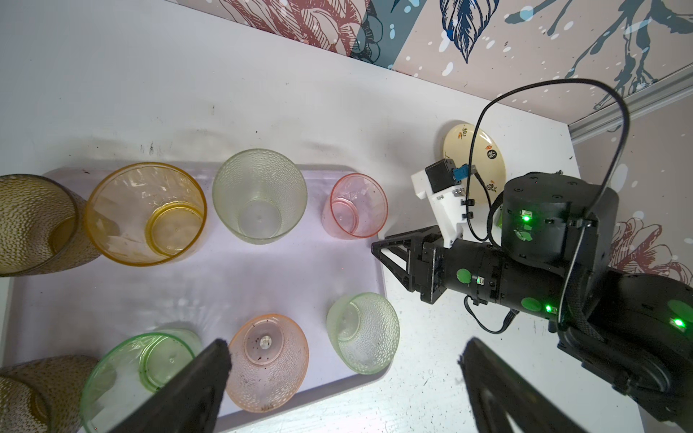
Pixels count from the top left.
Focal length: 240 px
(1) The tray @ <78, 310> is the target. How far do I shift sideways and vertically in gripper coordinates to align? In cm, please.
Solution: left: 26.2 centimeters, down: 10.3 centimeters
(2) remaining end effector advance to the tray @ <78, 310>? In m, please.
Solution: 0.116 meters
